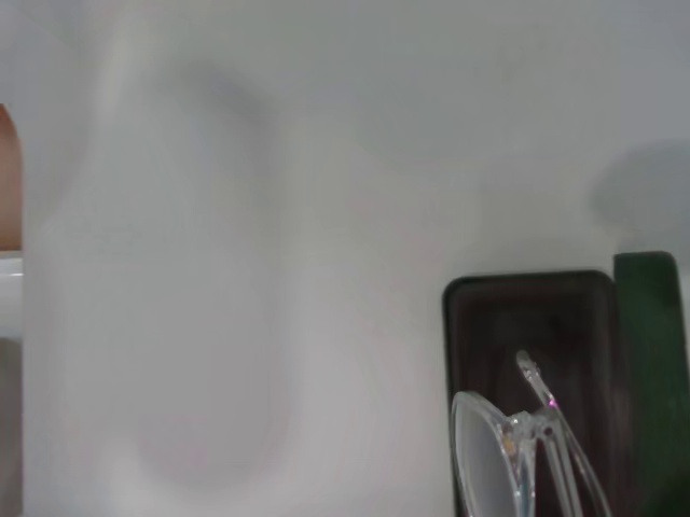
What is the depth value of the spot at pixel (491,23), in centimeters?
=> Approx. 27.2 cm.
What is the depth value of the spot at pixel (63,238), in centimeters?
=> Approx. 27.3 cm.
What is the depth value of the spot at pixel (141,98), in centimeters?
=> Approx. 27.7 cm.
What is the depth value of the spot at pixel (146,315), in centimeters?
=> Approx. 26.8 cm.
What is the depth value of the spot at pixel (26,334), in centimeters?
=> Approx. 27.0 cm.
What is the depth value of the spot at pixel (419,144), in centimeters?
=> Approx. 26.8 cm.
